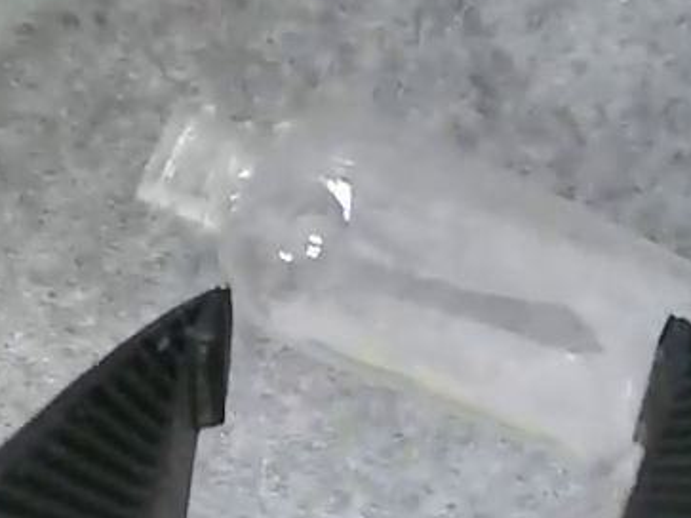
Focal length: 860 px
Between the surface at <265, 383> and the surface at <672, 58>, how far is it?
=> 104 mm
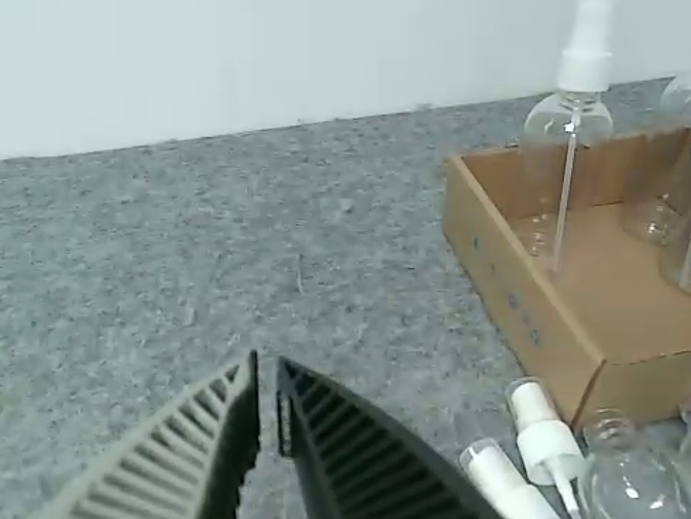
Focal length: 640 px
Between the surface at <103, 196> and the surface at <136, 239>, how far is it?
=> 54 mm
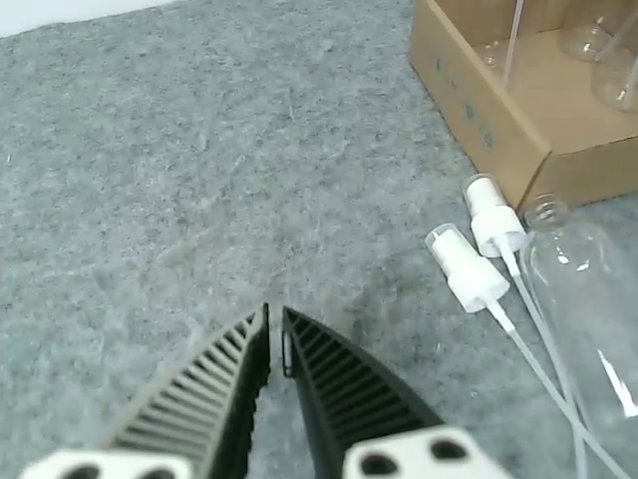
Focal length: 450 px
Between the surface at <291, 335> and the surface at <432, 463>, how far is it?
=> 55 mm
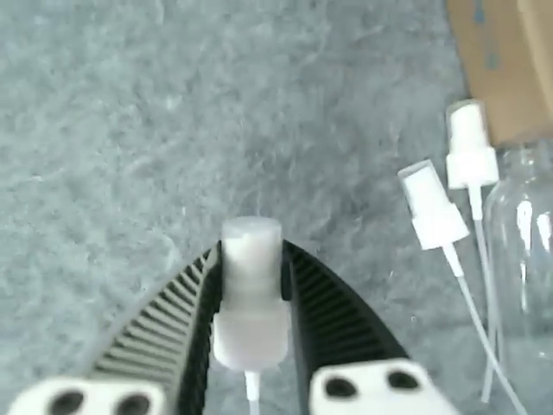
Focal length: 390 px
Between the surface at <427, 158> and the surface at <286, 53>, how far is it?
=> 97 mm
